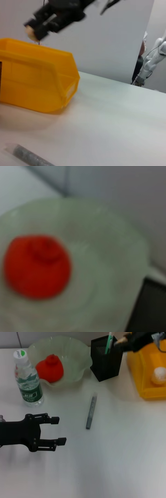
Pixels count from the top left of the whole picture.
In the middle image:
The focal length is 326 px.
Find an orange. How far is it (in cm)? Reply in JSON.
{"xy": [38, 265], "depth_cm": 38.9}
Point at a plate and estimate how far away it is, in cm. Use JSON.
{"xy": [110, 255], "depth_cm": 45.3}
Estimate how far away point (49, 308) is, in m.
0.402
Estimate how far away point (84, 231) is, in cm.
47.4
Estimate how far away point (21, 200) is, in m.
0.553
